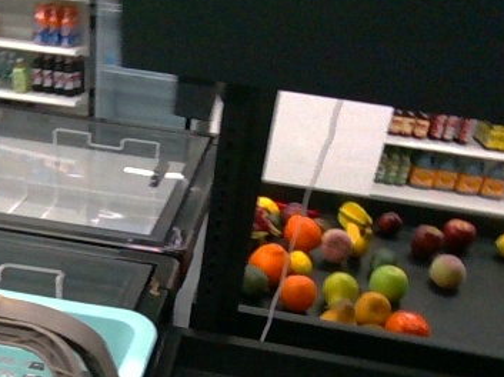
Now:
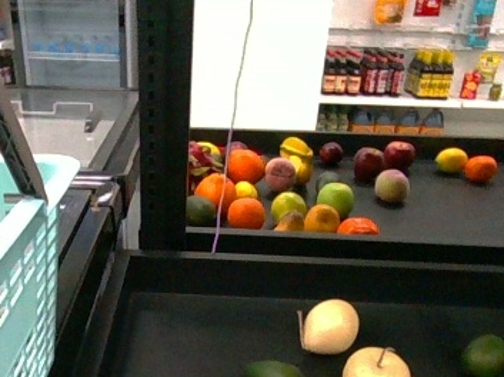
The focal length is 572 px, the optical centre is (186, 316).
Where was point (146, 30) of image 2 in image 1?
[227, 136]
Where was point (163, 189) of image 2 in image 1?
[222, 277]
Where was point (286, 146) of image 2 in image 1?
[345, 210]
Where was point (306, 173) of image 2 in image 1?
[362, 247]
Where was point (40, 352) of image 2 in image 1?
out of view
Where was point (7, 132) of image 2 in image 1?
[102, 364]
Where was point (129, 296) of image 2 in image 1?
[175, 373]
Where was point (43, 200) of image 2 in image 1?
out of view
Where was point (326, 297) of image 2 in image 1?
out of view
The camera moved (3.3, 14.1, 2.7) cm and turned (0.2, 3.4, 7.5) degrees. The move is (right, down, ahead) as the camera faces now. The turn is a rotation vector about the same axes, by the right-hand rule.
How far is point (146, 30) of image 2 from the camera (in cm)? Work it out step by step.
Same point in image 1: (227, 136)
Lens distortion: small
With the camera's turn undone = (227, 136) rotated by (-0.2, -3.4, -7.5) degrees = (169, 137)
Parallax in y = 137 - 30 = 107 px
Pixels from centre = 137 - 316 = -179 px
Depth = (focal length * move down - pixels from centre * move ahead) / parallax = (572 * 14.1 - (-179) * 2.7) / 107 = (8065.2 - (-483.3)) / 107 = 8548.5 / 107 = 79.9 cm
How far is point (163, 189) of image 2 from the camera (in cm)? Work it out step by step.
Same point in image 1: (222, 277)
Lens distortion: small
With the camera's turn undone = (222, 277) rotated by (-0.2, -3.4, -7.5) degrees = (183, 277)
Parallax in y = 277 - 189 = 88 px
Pixels from centre = 277 - 316 = -39 px
Depth = (focal length * move down - pixels from centre * move ahead) / parallax = (572 * 14.1 - (-39) * 2.7) / 88 = (8065.2 - (-105.3)) / 88 = 8170.5 / 88 = 92.8 cm
